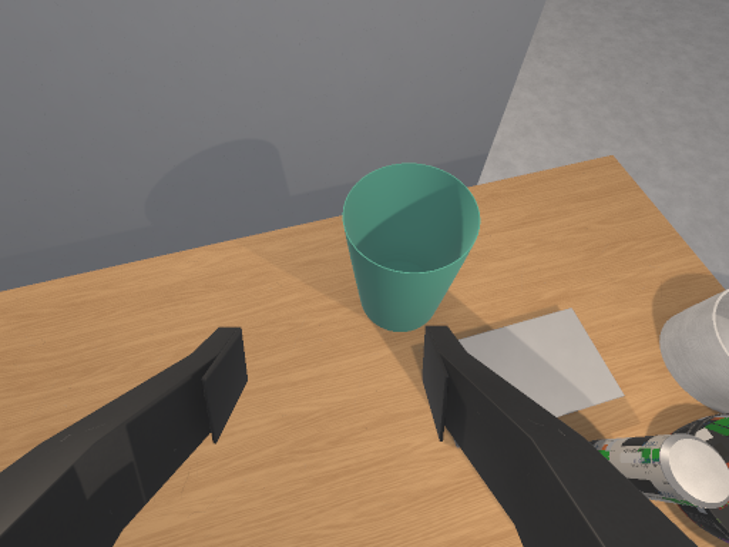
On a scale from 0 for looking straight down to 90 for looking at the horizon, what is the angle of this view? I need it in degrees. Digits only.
28
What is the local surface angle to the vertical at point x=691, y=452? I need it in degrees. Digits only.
90
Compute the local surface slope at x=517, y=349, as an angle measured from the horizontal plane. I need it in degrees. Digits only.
0
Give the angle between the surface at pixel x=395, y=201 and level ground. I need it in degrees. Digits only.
87
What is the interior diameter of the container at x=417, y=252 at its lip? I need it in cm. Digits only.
13.0
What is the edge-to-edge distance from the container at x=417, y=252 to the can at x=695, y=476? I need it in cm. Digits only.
22.1
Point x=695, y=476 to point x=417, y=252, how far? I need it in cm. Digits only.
34.7
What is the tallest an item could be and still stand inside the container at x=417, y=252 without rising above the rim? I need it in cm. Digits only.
18.9
